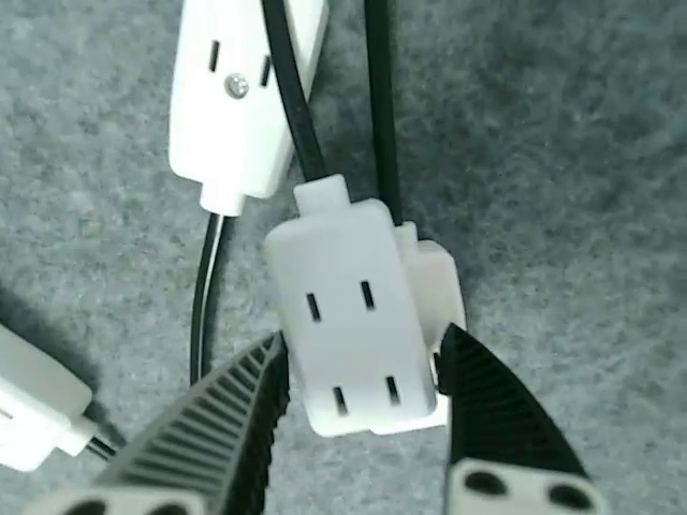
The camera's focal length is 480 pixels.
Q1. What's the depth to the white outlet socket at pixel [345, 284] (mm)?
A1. 107 millimetres

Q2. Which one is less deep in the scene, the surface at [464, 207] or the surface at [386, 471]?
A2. the surface at [464, 207]

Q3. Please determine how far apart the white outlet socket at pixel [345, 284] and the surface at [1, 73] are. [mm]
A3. 110 millimetres

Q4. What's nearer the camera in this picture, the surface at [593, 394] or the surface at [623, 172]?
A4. the surface at [623, 172]

